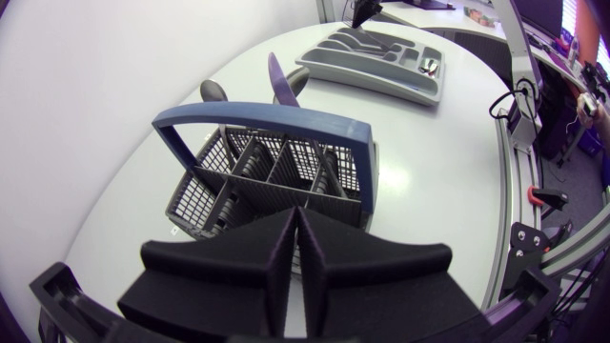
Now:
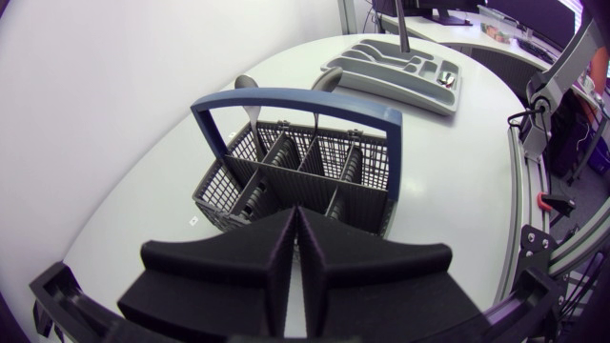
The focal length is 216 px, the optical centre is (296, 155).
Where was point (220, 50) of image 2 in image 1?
[194, 47]
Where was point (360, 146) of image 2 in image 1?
[334, 149]
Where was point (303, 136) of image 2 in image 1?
[273, 141]
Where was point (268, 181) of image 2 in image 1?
[239, 191]
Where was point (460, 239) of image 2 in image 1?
[446, 238]
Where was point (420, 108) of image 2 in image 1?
[402, 99]
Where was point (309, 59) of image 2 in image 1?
[285, 51]
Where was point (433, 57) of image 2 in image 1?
[414, 44]
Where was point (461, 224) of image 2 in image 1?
[447, 222]
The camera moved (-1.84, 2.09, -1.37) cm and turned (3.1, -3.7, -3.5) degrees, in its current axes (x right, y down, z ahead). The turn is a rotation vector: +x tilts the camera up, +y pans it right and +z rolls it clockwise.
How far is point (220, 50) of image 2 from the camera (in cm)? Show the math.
Match in image 1: (194, 47)
Lens distortion: too large to triangulate
Depth ~ 68.5 cm
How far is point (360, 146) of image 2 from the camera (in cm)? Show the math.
Match in image 1: (334, 149)
Lens distortion: small
Without the rotation = (334, 149) rotated by (-3.1, 3.7, 3.5) degrees = (349, 163)
Disparity in y = 163 - 146 = 17 px
Pixels from centre = 163 - 155 = 8 px
Depth = (focal length * move down - pixels from centre * move ahead) / disparity = (216 * 2.09 - 8 * (-1.37)) / 17 = (451.44 - (-10.96)) / 17 = 462.4 / 17 = 27.2 cm
